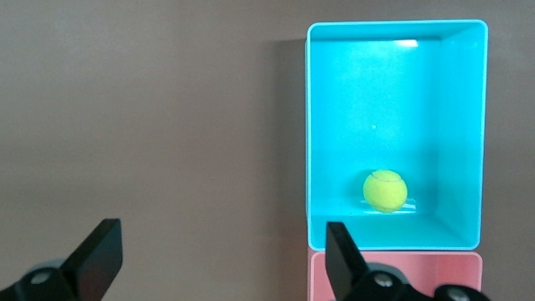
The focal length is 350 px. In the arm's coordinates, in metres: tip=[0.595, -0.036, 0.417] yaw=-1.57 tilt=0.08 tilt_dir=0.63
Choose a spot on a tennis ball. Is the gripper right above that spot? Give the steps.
Tennis ball: pixel (384, 187)
Where the gripper would land: (252, 125)
Offset right in the picture: about 0.202 m
Offset up in the picture: about -0.091 m
Picture right, in the arm's axes = (cos(yaw), sin(yaw)) = (cos(-1.57), sin(-1.57)) = (0.001, -1.000)
Picture up, in the arm's axes = (-sin(yaw), cos(yaw)) = (1.000, 0.001)
Move = offset right * picture right + offset up * picture up = 0.202 * (0.001, -1.000) + (-0.091) * (1.000, 0.001) = (-0.091, -0.202) m
Goal = tip + move = (0.595, -0.036) + (-0.091, -0.202) = (0.504, -0.238) m
Length of the move = sqrt((-0.091)^2 + (-0.202)^2) = 0.222 m
Lined up (within 0.02 m)? 0.222 >= 0.02, so no
